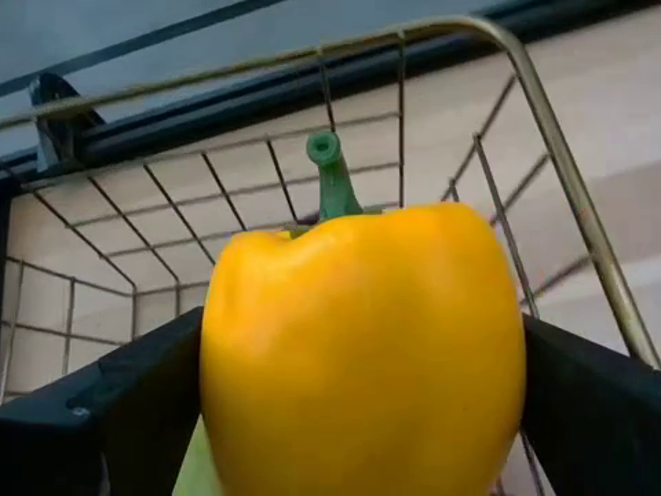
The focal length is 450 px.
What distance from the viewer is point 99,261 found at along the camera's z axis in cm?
26.1

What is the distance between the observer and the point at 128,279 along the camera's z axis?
253 millimetres

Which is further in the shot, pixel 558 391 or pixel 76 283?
pixel 76 283

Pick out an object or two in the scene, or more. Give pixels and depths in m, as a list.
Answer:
- yellow pepper [365, 350]: 0.077 m

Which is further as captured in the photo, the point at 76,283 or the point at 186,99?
the point at 186,99

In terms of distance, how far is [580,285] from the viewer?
0.23m

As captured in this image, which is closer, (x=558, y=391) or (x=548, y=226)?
(x=558, y=391)

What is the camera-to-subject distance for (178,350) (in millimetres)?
85

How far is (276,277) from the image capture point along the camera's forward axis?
80mm

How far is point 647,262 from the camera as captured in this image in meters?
0.23

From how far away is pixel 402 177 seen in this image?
0.813 feet

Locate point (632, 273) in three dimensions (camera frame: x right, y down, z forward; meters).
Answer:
(0.148, 0.013, 0.227)

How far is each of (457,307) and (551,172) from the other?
20.5cm

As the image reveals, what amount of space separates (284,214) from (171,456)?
0.606 feet

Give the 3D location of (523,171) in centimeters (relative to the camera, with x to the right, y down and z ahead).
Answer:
(10.7, -4.2, 25.5)

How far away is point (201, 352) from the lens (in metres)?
0.09

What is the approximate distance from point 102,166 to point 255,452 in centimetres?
26.8

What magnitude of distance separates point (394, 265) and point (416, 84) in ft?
0.77
